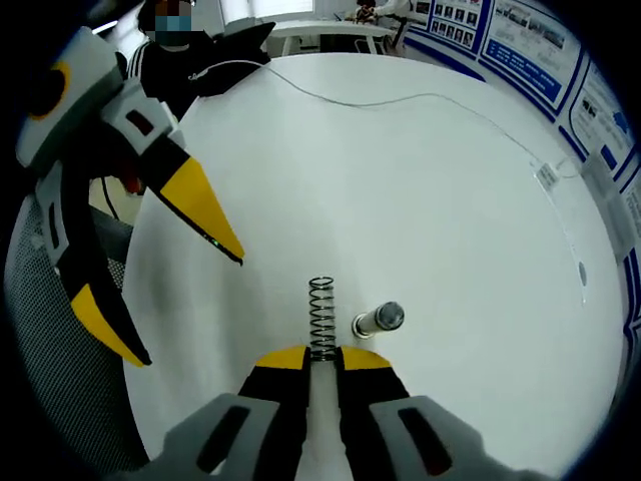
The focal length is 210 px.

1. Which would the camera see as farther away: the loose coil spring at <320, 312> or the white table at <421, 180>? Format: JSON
{"answer": "white table"}
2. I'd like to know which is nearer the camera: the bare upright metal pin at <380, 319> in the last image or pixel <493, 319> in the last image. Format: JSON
{"answer": "bare upright metal pin at <380, 319> in the last image"}
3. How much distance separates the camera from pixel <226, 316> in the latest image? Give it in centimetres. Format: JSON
{"answer_cm": 13.2}
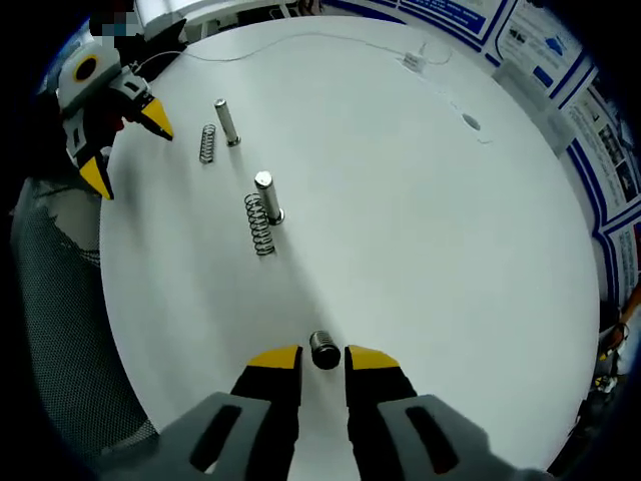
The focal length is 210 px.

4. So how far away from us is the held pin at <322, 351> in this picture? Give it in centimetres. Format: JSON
{"answer_cm": 11.1}
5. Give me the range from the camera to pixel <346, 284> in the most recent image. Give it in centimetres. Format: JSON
{"answer_cm": 16.9}
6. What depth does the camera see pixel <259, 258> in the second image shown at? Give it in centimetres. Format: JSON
{"answer_cm": 16.9}
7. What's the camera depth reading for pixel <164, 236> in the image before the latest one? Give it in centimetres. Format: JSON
{"answer_cm": 15.9}
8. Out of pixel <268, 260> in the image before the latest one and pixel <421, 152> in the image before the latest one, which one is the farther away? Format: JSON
{"answer": "pixel <421, 152> in the image before the latest one"}
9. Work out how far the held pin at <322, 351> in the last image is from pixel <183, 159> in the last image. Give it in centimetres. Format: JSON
{"answer_cm": 24.3}
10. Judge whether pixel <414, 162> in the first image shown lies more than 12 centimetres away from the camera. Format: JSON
{"answer": true}
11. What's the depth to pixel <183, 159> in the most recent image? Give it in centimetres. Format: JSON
{"answer_cm": 19.0}
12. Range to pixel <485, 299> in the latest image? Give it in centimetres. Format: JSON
{"answer_cm": 17.6}
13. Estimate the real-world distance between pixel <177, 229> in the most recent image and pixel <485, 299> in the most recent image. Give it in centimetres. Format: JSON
{"answer_cm": 32.5}
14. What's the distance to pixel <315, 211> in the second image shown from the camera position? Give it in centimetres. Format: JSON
{"answer_cm": 18.3}
